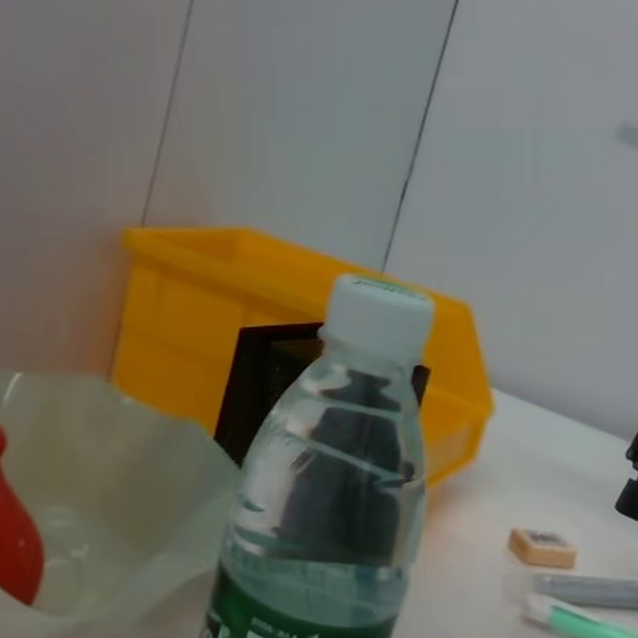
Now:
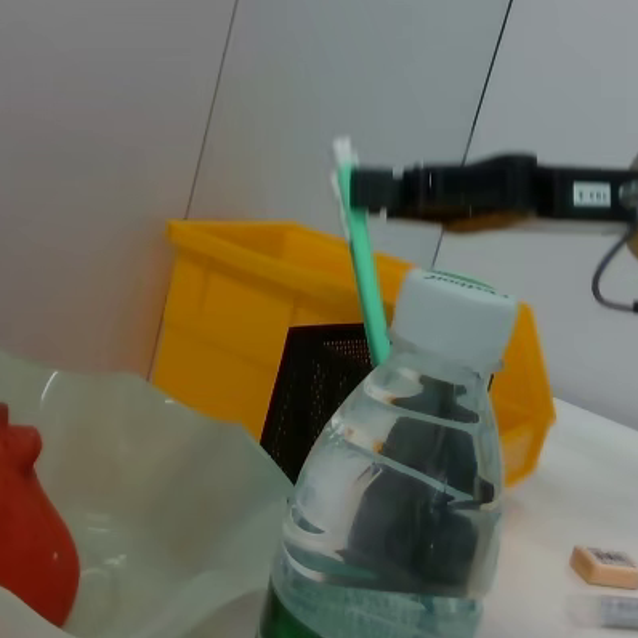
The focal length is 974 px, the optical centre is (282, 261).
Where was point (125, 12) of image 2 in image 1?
[81, 29]
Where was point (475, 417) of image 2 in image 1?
[398, 406]
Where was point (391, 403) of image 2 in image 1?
[323, 394]
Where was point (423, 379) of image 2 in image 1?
[351, 372]
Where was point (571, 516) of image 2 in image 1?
[510, 502]
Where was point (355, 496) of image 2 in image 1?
[292, 478]
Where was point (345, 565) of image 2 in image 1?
[281, 540]
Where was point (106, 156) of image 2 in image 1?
[64, 166]
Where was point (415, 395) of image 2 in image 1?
[344, 387]
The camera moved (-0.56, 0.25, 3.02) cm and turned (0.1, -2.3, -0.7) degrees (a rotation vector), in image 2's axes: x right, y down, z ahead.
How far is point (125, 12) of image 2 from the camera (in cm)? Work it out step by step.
In image 1: (81, 29)
Lens distortion: small
With the camera's turn undone = (81, 29) rotated by (-0.1, 2.3, 0.7) degrees = (124, 30)
Parallax in y = 30 − 12 = 18 px
Pixels from centre = 30 − 261 = -231 px
Depth = (focal length × move down − pixels from centre × move ahead) / parallax = (974 × 0.25 − (-231) × 3.02) / 18 = (243.5 − (-697.62)) / 18 = 941.12 / 18 = 52.3 cm
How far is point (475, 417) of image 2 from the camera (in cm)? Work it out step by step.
In image 1: (398, 406)
Lens distortion: small
With the camera's turn undone = (398, 406) rotated by (-0.1, 2.3, 0.7) degrees = (436, 410)
Parallax in x = 436 − 475 = -39 px
Pixels from centre = 436 − 282 = 154 px
Depth = (focal length × move right − pixels from centre × move ahead) / parallax = (974 × (-0.56) − 154 × 3.02) / (-39) = (-545.44 − 465.08) / (-39) = -1010.52 / (-39) = 25.9 cm
